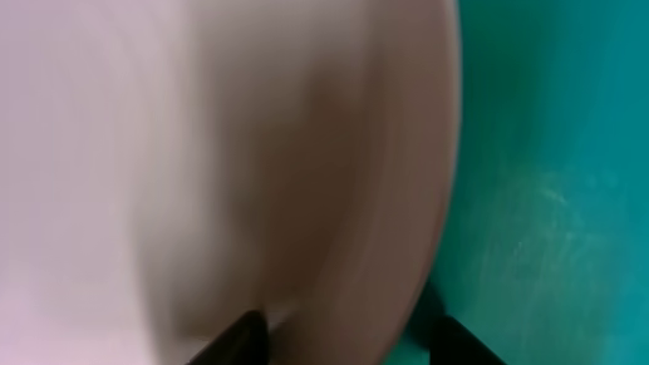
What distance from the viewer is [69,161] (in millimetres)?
90

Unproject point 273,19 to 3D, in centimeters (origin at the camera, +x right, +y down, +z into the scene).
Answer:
(-0.9, -3.0, 7.7)

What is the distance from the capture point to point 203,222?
0.091 metres

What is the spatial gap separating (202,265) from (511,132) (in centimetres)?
7.3

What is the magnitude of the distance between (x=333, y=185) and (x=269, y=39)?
3.1cm

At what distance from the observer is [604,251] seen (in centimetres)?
8.7

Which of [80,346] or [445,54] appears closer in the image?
[445,54]

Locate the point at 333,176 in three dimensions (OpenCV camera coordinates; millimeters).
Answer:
(2, -1, 85)

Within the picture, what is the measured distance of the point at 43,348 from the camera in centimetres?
10.6

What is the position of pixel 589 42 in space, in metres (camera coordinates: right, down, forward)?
(0.050, -0.027, 0.074)

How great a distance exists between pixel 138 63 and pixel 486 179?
0.244ft

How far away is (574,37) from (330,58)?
4.6 centimetres

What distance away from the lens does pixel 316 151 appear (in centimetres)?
8.4

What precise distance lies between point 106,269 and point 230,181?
38 millimetres

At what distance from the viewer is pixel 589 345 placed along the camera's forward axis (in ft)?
0.313

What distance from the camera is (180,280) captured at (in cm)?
9.6

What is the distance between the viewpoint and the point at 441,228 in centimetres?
8.7

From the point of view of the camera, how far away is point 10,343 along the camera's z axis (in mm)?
106
